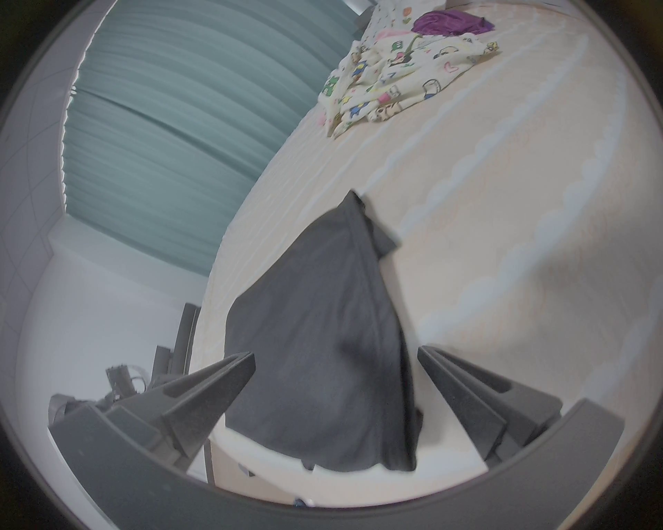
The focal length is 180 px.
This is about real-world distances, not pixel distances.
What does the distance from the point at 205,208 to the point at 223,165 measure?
1.744 feet

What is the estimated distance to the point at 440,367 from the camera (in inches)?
2.60

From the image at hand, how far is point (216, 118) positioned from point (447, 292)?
5.811 ft

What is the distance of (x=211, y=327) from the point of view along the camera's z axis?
519 millimetres

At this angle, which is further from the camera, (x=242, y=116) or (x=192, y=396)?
(x=242, y=116)

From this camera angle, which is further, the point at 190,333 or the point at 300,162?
the point at 190,333

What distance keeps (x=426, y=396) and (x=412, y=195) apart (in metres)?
0.142

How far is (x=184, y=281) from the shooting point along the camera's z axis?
2.003 metres

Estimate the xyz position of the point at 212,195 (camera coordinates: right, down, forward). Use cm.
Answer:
(-115.9, -68.7, 149.2)

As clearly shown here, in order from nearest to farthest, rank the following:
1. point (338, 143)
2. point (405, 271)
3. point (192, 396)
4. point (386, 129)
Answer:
point (192, 396)
point (405, 271)
point (386, 129)
point (338, 143)

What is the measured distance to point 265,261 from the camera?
1.092ft

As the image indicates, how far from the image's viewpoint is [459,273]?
0.090 meters

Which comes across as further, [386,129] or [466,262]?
[386,129]

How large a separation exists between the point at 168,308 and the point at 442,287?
2.755m

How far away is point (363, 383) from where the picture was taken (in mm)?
101

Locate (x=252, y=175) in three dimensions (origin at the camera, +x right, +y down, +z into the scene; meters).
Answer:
(-0.715, -0.822, 1.456)

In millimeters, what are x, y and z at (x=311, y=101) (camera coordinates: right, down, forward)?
(-153, -1275, 1083)

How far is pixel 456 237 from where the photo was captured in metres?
0.098

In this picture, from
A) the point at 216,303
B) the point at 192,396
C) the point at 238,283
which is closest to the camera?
the point at 192,396

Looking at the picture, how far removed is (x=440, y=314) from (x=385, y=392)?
0.181 ft

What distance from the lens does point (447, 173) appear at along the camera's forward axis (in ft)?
0.375

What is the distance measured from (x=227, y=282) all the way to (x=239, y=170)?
4.327 feet

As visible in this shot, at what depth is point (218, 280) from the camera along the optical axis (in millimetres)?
730
